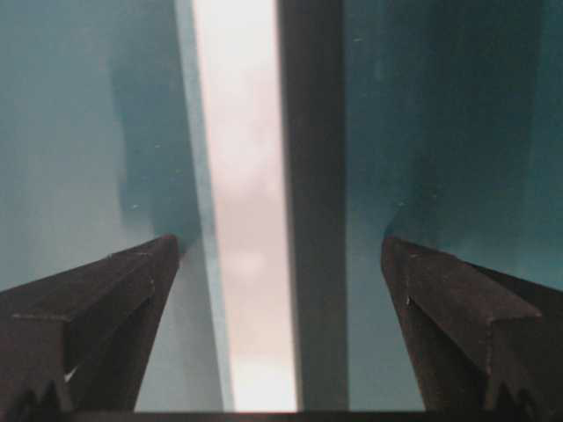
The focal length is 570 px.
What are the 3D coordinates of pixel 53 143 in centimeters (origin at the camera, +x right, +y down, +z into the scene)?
(-6.4, -2.2, 16.3)

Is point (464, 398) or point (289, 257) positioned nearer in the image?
point (464, 398)

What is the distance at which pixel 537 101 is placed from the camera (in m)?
0.155

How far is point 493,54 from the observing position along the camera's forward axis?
0.495ft

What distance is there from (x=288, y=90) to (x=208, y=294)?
6.8 centimetres

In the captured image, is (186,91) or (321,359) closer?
(186,91)

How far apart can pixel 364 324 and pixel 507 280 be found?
0.250ft

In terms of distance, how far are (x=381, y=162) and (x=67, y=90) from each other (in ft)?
0.294

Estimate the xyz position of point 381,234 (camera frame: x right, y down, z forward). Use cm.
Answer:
(3.1, 0.4, 17.0)

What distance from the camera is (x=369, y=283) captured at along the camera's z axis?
176 millimetres

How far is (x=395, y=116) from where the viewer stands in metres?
0.157

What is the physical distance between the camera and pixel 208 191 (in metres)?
0.167

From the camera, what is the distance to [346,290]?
178 mm

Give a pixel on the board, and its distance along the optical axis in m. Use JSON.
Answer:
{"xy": [246, 220], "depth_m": 0.170}

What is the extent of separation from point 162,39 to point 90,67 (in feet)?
0.070

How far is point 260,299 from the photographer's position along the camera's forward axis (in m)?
0.180

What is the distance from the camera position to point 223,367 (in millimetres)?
190
